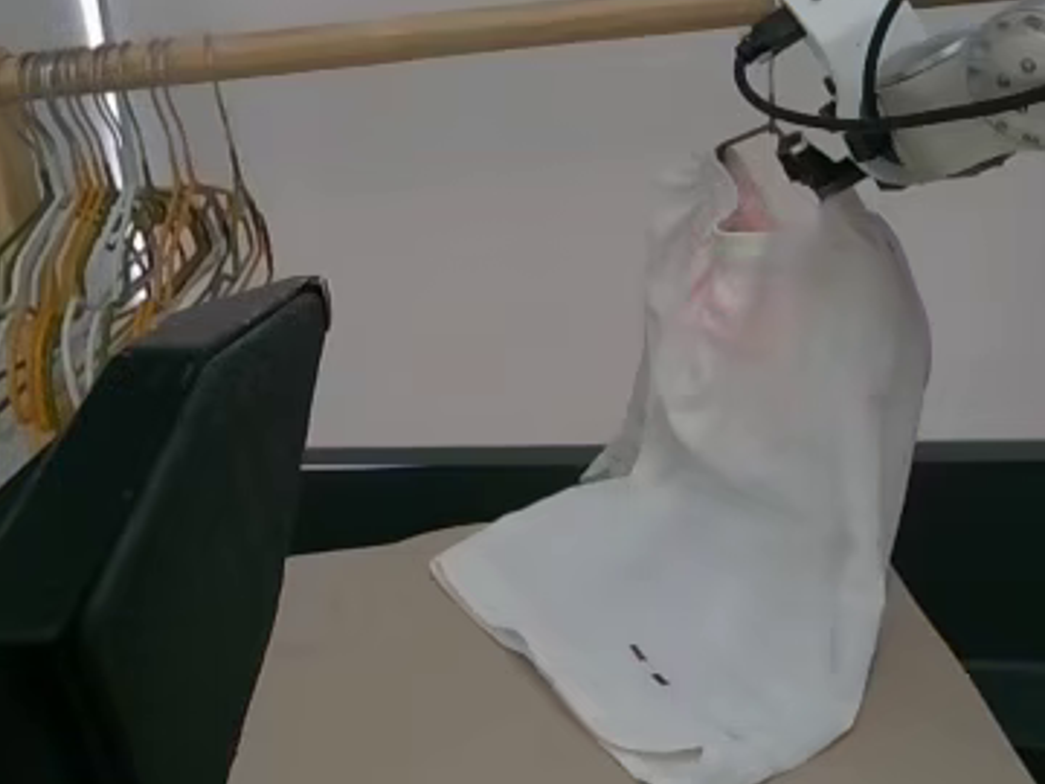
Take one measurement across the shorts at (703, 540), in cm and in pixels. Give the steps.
Actual size ≈ 28.8 cm
Opposite edges: (589, 730), (892, 231)
Size in pixels = √((892 - 589)² + (730 - 231)²) = 584 px
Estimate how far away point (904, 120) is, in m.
0.460
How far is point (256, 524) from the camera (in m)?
0.082
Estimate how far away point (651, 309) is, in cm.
69.0
